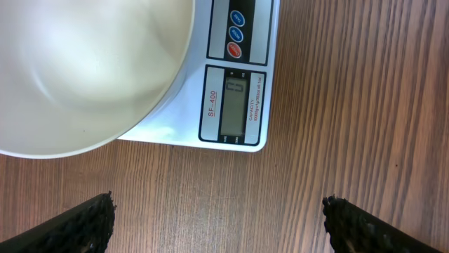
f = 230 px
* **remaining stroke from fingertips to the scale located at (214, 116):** 11.5 cm
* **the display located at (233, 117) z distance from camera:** 20.4 cm
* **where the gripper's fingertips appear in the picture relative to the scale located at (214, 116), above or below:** below
